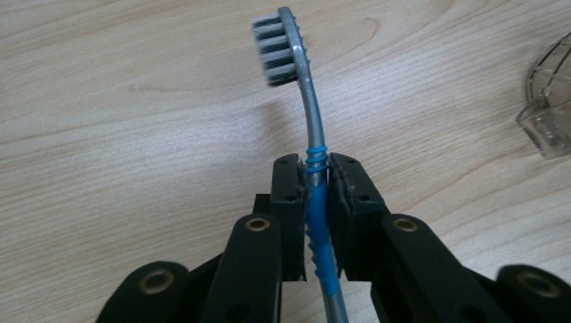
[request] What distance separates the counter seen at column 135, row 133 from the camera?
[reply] 14.3 cm
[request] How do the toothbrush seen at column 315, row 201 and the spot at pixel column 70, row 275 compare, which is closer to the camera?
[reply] The toothbrush seen at column 315, row 201
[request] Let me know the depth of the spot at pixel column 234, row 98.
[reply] 15.0 cm
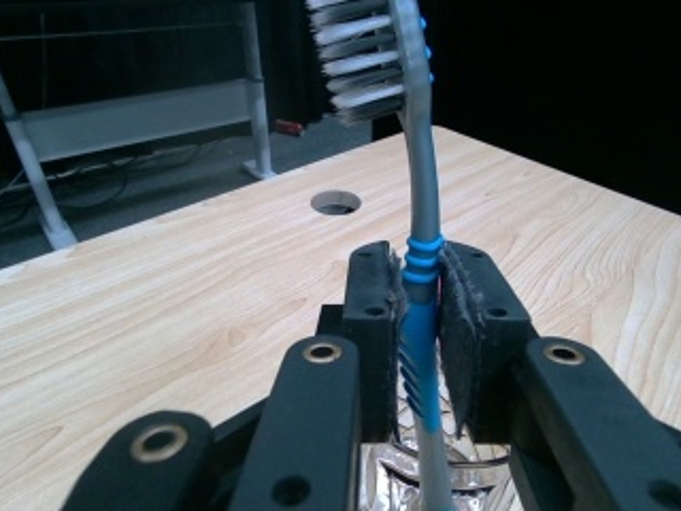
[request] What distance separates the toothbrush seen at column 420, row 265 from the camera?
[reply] 9.7 cm
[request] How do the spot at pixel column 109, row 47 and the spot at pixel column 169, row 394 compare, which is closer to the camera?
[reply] The spot at pixel column 169, row 394
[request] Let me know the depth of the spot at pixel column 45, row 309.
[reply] 33.2 cm
